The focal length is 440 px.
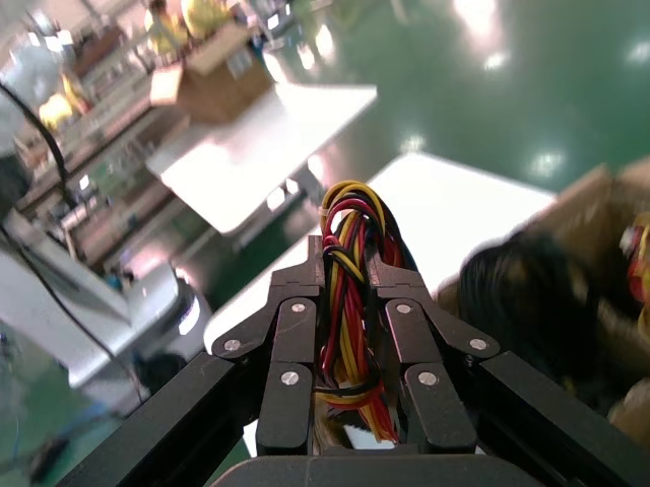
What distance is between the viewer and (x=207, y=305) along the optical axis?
6.459 ft

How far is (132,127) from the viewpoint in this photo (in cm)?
199.8

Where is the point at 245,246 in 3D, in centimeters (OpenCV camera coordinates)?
(-42.0, 1.3, 231.6)

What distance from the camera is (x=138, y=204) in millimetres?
2166

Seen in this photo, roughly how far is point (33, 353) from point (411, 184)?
2.862m

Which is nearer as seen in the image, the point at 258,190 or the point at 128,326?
the point at 258,190

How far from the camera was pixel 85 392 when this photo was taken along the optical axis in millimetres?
1737

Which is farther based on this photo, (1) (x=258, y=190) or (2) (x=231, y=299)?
(2) (x=231, y=299)

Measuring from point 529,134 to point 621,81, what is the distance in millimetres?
381

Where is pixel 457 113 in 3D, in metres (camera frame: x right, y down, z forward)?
(0.638, -0.630, 2.160)

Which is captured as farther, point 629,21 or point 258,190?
point 629,21

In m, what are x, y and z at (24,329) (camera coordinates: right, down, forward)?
(-1.087, 0.310, 1.555)

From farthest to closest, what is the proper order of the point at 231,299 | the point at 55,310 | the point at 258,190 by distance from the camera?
the point at 231,299 > the point at 55,310 > the point at 258,190

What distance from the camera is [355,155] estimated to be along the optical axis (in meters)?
2.352

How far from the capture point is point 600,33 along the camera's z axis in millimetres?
2012

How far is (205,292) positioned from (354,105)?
4.324 ft

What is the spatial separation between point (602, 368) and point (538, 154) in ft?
5.324

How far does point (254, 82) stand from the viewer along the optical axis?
1.721 metres

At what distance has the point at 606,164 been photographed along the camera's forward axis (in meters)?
1.495

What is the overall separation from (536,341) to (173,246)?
8.837 feet

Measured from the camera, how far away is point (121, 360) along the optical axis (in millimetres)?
1704

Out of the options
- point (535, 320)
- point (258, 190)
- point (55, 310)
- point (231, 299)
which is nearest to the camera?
point (535, 320)

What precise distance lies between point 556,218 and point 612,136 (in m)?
1.576
